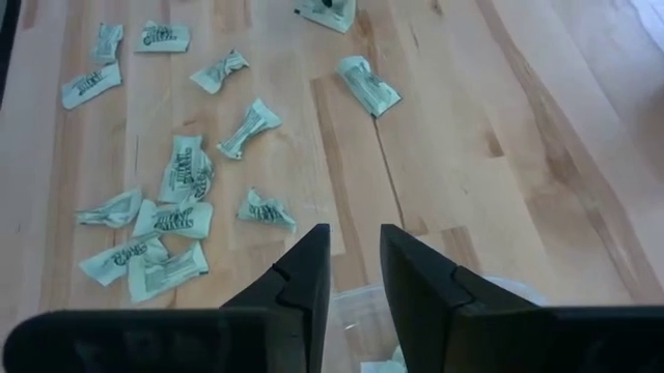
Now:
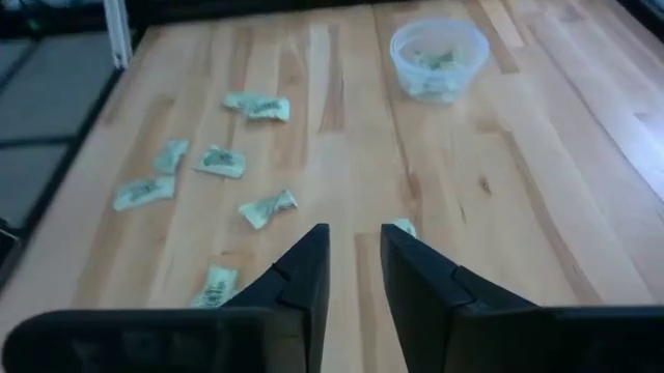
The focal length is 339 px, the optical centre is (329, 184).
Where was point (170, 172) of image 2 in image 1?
[112, 60]
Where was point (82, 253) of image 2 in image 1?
[47, 154]
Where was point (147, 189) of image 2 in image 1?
[93, 81]
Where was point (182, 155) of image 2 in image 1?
[119, 42]
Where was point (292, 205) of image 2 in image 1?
[244, 67]
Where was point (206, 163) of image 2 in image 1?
[147, 42]
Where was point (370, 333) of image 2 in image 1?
[338, 162]
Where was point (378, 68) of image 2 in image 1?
out of view
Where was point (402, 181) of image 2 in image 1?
[352, 19]
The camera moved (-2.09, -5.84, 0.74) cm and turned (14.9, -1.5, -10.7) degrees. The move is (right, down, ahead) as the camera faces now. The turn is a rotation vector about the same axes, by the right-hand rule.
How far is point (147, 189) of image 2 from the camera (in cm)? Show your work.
Same point in image 1: (93, 81)
Lens distortion: small
With the camera's turn undone = (93, 81) rotated by (-14.9, 1.5, 10.7) degrees = (132, 135)
Parallax in y = 135 - 189 = -54 px
Pixels from centre = 135 - 184 = -49 px
Depth = (focal length · move down - pixels from centre · move ahead) / parallax = (339 · (-5.84) - (-49) · 0.74) / (-54) = (-1979.76 - (-36.26)) / (-54) = -1943.5 / (-54) = 36.0 cm
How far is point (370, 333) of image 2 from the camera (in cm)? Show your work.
Same point in image 1: (338, 162)
Lens distortion: small
With the camera's turn undone = (338, 162) rotated by (-14.9, 1.5, 10.7) degrees = (343, 254)
Parallax in y = 254 - 333 = -79 px
Pixels from centre = 254 - 184 = 70 px
Depth = (focal length · move down - pixels from centre · move ahead) / parallax = (339 · (-5.84) - 70 · 0.74) / (-79) = (-1979.76 - 51.8) / (-79) = -2031.56 / (-79) = 25.7 cm
